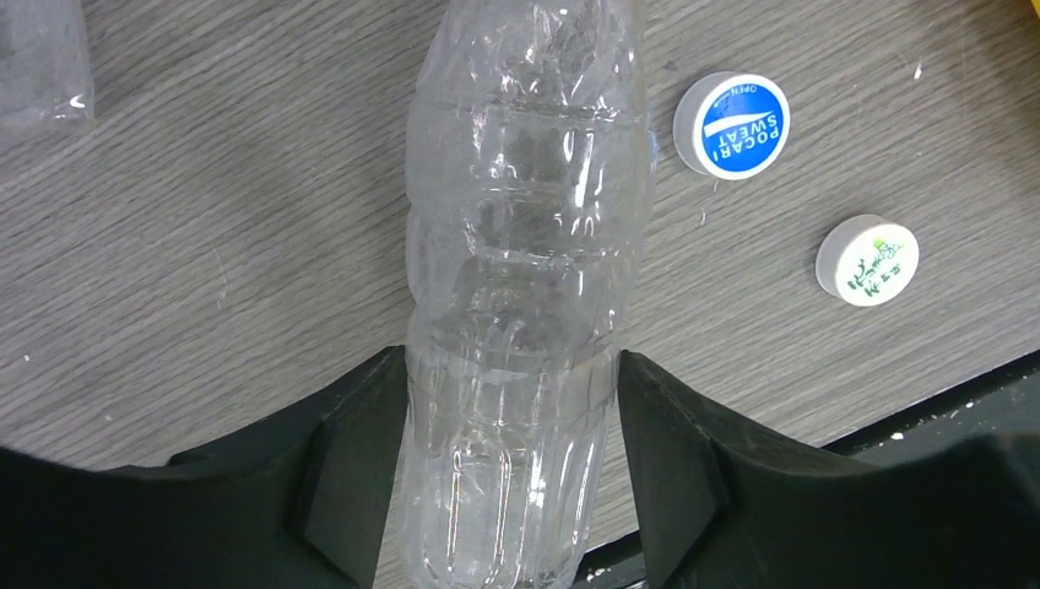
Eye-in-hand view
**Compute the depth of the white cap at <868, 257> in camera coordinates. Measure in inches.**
In this image, the depth of the white cap at <868, 257> is roughly 6.8 in.

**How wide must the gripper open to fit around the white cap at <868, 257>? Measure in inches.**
In reality, the white cap at <868, 257> is 1.2 in wide.

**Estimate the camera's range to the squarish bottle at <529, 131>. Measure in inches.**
The estimated depth of the squarish bottle at <529, 131> from the camera is 4.3 in.

